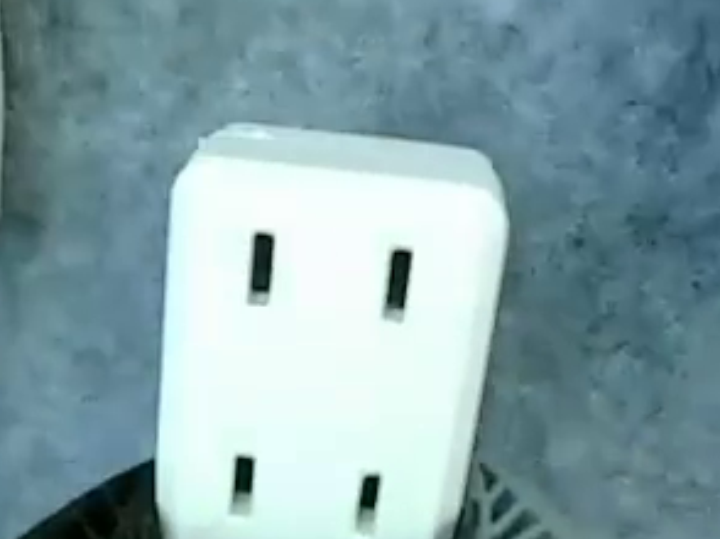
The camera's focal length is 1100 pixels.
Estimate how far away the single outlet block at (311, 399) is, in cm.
11.0
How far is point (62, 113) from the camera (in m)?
0.134
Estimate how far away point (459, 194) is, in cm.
10.2
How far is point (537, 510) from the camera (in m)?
0.114
